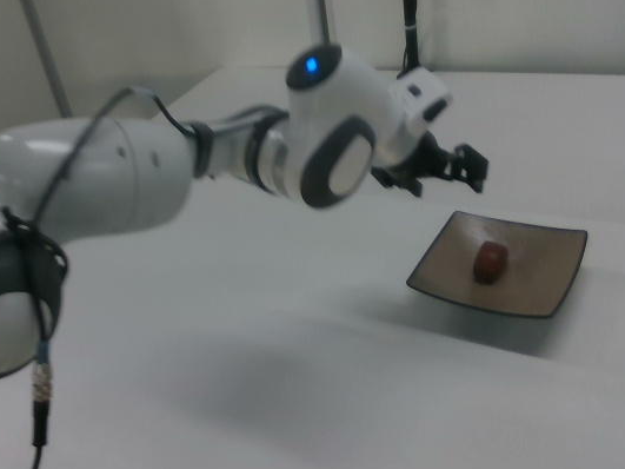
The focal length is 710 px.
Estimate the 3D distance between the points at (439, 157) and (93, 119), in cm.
46.8
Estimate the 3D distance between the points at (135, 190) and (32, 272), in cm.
11.9
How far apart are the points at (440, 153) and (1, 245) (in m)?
0.574
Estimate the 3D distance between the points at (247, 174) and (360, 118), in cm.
15.1
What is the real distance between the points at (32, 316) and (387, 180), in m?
0.595
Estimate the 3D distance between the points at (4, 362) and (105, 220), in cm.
14.5
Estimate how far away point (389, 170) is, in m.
0.903
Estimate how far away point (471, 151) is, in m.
0.906
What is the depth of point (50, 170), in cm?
57.1
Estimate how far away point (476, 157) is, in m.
0.912
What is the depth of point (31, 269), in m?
0.538
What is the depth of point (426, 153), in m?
0.887
